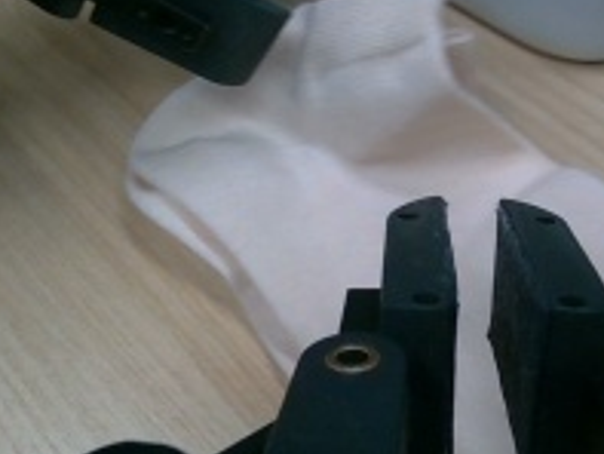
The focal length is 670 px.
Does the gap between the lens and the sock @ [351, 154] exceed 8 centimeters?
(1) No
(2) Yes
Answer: 2
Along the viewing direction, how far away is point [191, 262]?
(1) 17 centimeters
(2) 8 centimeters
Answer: 1
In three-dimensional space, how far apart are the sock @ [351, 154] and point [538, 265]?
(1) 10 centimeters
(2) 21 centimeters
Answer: 1
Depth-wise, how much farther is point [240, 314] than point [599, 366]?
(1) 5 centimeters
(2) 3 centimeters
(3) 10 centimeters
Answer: 3
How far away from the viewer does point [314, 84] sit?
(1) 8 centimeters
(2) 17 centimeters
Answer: 2
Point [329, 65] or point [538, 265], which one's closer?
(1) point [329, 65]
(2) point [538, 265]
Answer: 2
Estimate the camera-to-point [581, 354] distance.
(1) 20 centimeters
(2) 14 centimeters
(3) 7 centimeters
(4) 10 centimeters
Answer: 3
